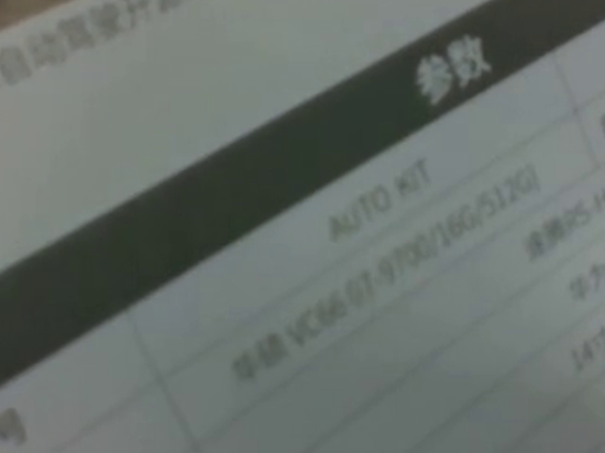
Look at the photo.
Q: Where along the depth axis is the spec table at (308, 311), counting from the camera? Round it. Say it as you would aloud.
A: eleven centimetres
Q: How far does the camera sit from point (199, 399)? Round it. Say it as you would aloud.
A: ten centimetres
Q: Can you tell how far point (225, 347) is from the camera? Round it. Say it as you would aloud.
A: ten centimetres
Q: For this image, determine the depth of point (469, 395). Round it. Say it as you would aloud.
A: eleven centimetres
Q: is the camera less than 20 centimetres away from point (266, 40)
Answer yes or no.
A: yes
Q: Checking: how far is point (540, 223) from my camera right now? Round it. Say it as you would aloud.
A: twelve centimetres
